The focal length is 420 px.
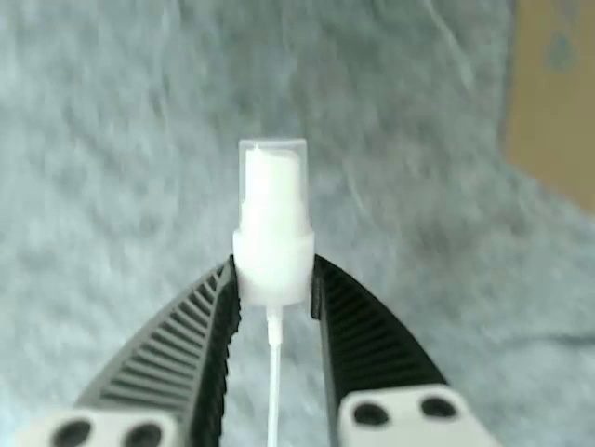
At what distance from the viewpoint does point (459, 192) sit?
15.8 cm

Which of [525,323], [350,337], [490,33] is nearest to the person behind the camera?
[350,337]

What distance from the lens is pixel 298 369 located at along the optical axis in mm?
193

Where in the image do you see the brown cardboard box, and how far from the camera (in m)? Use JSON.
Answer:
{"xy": [548, 112], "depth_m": 0.112}

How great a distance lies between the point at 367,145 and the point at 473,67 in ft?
0.139

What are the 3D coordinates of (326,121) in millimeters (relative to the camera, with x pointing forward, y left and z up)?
(147, -11, 36)

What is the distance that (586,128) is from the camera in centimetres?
9.9

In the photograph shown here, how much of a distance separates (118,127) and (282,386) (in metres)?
0.133

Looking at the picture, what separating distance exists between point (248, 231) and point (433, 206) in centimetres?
7.7

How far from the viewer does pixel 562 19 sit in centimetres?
10.1

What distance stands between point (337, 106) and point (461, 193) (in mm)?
57

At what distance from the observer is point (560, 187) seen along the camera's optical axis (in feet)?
0.374

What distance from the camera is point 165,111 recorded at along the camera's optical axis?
146 millimetres

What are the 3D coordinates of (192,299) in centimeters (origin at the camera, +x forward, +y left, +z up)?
(11.2, 2.7, -2.0)

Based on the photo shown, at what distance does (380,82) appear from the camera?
14.2 centimetres

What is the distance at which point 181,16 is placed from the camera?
13.4 cm

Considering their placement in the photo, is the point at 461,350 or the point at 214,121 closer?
the point at 214,121
